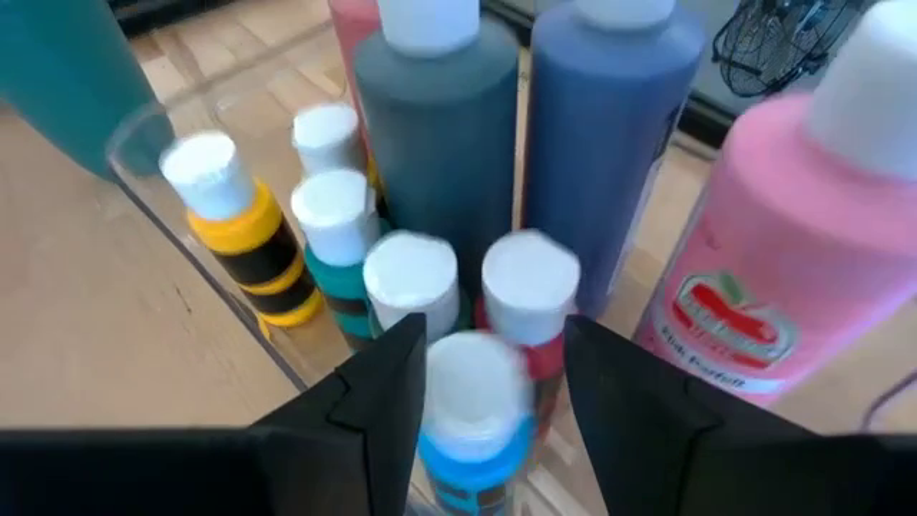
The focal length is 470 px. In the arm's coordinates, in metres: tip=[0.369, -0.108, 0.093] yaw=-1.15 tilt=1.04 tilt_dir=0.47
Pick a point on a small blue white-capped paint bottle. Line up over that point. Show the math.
Small blue white-capped paint bottle: at (469, 409)
Spot straight below the gripper: (502, 363)
Error right in the image ~ -0.009 m
Error up in the image ~ -0.011 m
Image right, in the arm's axes = (cos(yaw), sin(yaw)) = (cos(-1.15), sin(-1.15)) = (0.408, -0.913)
Image up, in the arm's axes = (-sin(yaw), cos(yaw)) = (0.913, 0.408)
Move = error right * image right + error up * image up = -0.009 * (0.408, -0.913) + (-0.011) * (0.913, 0.408) = (-0.014, 0.004) m
Target = tip + move = (0.369, -0.108) + (-0.014, 0.004) = (0.355, -0.104) m
Length of the move = sqrt((-0.014)**2 + 0.004**2) = 0.015 m
Lined up before the move (within 0.02 m)? 0.015 < 0.02, so yes
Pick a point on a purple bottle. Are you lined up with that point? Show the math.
Purple bottle: at (608, 102)
Spot straight below the gripper: (502, 363)
Error right in the image ~ 0.034 m
Error up in the image ~ 0.062 m
Image right, in the arm's axes = (cos(yaw), sin(yaw)) = (cos(-1.15), sin(-1.15)) = (0.408, -0.913)
Image up, in the arm's axes = (-sin(yaw), cos(yaw)) = (0.913, 0.408)
Move = error right * image right + error up * image up = 0.034 * (0.408, -0.913) + 0.062 * (0.913, 0.408) = (0.070, -0.006) m
Target = tip + move = (0.369, -0.108) + (0.070, -0.006) = (0.439, -0.114) m
Length of the move = sqrt(0.070**2 + (-0.006)**2) = 0.070 m
Lined up (within 0.02 m)? 0.070 >= 0.02, so no
